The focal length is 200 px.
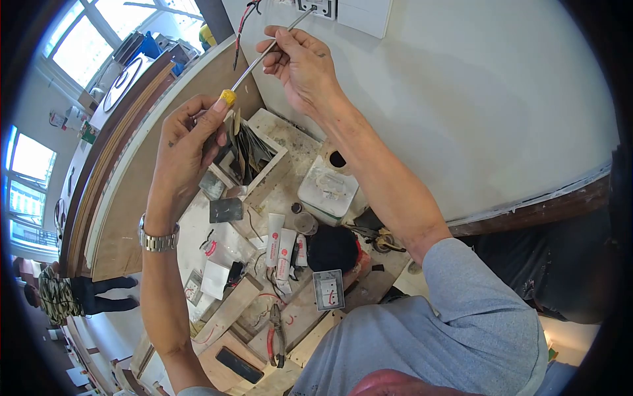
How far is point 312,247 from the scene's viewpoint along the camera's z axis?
0.594 metres

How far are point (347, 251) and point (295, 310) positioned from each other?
238mm

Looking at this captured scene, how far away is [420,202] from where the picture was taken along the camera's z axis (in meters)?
0.275

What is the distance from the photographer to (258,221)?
25.37 inches

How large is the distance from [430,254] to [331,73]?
10.95 inches

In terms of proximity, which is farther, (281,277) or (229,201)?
(229,201)

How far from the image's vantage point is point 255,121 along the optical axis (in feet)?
2.397

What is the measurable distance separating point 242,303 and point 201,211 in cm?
33.4

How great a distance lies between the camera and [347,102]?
9.14 inches

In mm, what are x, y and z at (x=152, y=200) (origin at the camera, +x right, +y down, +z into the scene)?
(-190, 5, 175)

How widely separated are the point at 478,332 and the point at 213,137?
38.7 centimetres

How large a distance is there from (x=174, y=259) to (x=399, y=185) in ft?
1.093

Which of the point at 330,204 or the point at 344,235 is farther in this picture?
the point at 344,235

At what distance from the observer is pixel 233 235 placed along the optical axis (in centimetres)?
59.2

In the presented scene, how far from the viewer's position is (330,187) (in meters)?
0.413

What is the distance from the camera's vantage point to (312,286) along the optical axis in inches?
21.17

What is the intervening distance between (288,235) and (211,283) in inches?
11.76

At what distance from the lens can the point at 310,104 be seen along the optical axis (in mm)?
238

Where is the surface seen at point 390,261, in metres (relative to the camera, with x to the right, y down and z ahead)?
(0.229, 0.204, 0.590)

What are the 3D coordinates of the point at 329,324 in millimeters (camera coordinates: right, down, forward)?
(36, 396, 536)
